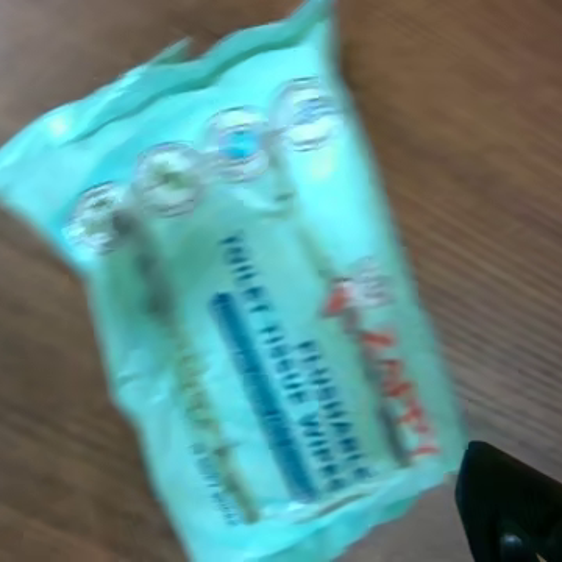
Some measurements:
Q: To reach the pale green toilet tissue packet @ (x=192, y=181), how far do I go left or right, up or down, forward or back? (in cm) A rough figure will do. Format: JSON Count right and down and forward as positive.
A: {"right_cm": 0, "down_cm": -5, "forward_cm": 3}
